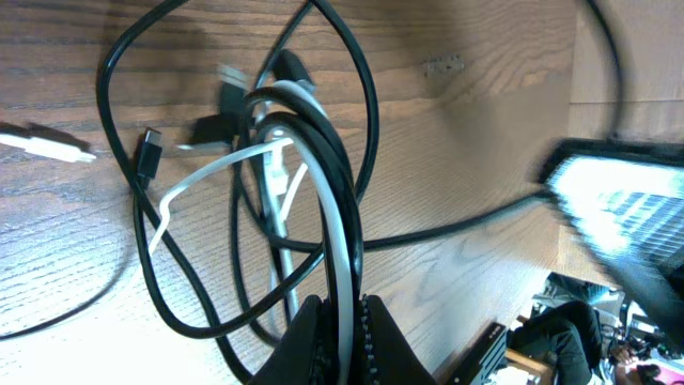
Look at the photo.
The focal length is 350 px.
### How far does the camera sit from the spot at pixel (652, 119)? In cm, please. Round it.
65 cm.

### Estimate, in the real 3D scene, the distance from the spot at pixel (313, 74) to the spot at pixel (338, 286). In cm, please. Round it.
20 cm.

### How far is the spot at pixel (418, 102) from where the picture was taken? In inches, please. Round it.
14 in.

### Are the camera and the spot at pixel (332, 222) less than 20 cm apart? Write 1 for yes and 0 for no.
1

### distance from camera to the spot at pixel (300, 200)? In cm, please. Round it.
26 cm.

